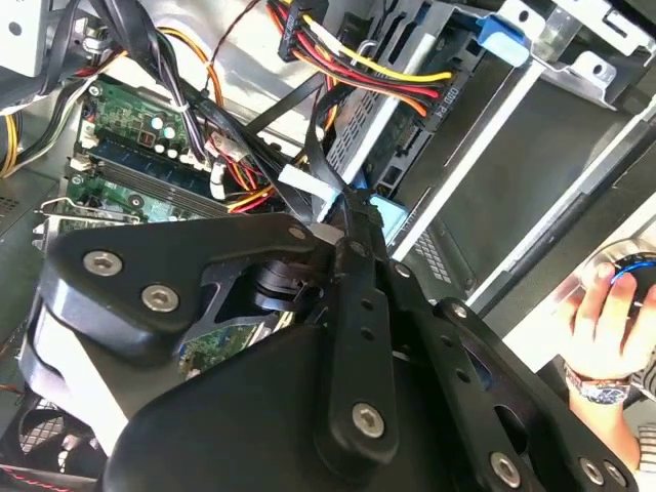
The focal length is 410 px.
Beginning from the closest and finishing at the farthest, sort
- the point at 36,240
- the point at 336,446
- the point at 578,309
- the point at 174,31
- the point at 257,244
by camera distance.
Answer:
the point at 336,446
the point at 257,244
the point at 174,31
the point at 36,240
the point at 578,309

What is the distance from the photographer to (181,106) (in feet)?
0.724

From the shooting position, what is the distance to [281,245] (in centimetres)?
10.5

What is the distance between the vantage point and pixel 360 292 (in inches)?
3.71

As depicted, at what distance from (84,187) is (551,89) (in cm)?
32.1

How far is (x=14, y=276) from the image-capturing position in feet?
0.971

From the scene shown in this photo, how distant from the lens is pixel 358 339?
0.079 meters

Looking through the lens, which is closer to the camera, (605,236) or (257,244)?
(257,244)

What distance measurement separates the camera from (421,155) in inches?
6.50

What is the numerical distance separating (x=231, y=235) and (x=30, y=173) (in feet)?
0.964

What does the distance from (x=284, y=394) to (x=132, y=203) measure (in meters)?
0.295

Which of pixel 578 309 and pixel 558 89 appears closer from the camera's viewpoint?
pixel 558 89

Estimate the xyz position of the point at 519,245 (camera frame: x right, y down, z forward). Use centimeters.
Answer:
(8.4, 0.1, 17.5)

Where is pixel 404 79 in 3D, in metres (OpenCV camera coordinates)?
(0.028, -0.060, 0.146)

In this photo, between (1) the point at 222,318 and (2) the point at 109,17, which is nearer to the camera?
(1) the point at 222,318

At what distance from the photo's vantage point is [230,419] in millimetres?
60

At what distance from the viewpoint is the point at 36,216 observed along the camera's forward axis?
0.291 m

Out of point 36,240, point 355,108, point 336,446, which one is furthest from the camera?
point 36,240

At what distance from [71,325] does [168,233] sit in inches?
1.08

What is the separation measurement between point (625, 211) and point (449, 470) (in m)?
0.144

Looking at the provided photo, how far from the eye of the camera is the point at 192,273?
0.264ft

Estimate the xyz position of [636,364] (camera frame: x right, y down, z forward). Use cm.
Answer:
(29.9, 11.6, 38.8)
